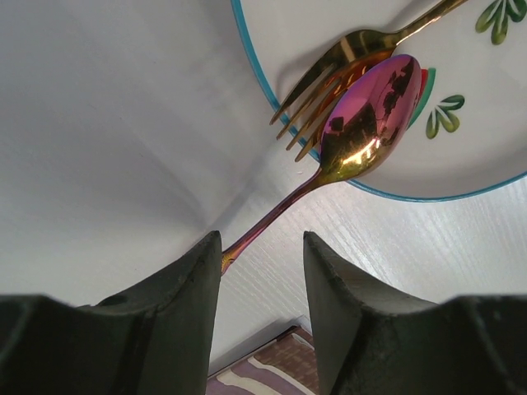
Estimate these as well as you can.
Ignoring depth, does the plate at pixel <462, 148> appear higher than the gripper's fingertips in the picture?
Yes
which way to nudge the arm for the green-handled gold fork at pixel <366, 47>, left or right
Right
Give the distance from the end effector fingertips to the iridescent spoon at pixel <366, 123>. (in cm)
6.8 cm
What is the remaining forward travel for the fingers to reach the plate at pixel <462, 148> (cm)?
3.8 cm
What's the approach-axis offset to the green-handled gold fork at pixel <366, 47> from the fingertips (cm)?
3.8 cm
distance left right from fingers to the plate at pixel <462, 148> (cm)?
10.0 cm to the right
